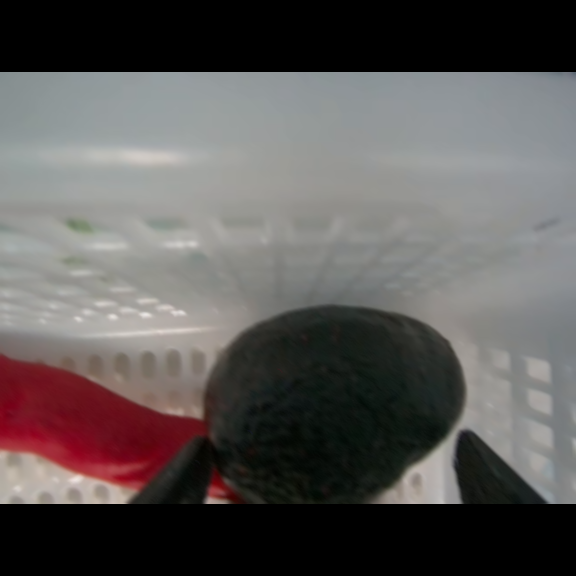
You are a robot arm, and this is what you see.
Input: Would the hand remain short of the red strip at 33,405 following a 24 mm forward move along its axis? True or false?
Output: false
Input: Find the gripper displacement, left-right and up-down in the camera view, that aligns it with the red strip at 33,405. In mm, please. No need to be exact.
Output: left 98; up 7
